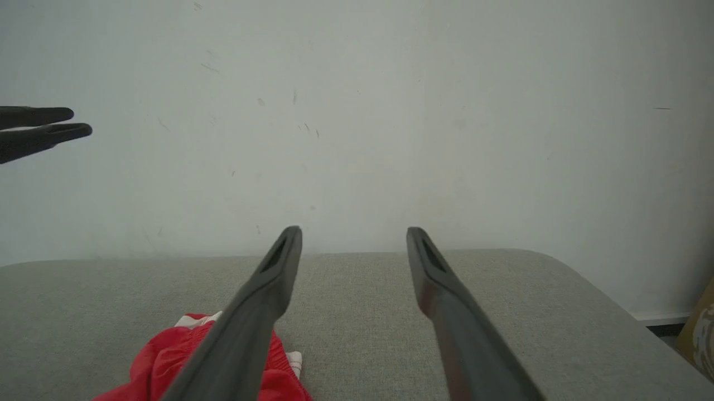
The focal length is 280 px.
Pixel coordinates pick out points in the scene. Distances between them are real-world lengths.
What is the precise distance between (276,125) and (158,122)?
231 millimetres

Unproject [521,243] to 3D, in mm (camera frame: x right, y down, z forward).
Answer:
(362, 94, 591)

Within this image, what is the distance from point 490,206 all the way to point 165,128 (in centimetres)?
66.6

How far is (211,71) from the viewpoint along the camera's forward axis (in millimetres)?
485

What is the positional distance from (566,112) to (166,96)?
0.74 m

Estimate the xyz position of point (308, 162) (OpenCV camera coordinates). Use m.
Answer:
(-0.092, -0.074, 0.541)

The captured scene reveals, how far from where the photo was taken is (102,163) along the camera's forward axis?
0.56 metres

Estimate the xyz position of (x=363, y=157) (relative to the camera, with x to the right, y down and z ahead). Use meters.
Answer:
(0.018, -0.083, 0.534)

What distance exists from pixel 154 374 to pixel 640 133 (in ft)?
2.62

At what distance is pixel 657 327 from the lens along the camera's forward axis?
64.4 cm

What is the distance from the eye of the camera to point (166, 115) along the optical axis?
0.52 m

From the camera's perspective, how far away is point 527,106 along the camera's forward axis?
0.49 meters

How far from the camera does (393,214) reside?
0.58 metres

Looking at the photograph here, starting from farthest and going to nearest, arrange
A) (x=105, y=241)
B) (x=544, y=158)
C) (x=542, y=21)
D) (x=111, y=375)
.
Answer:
(x=105, y=241) → (x=544, y=158) → (x=542, y=21) → (x=111, y=375)

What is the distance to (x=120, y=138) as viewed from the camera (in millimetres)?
536

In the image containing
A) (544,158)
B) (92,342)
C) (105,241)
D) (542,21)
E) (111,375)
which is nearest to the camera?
(111,375)

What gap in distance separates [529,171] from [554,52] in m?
0.21

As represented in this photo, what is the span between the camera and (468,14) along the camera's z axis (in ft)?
1.44

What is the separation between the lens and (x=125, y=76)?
0.49 metres

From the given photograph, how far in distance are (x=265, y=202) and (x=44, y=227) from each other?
0.56 metres

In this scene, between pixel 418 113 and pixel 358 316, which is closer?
pixel 358 316

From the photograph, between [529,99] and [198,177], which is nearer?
[529,99]

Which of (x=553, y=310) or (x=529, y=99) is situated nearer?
(x=553, y=310)
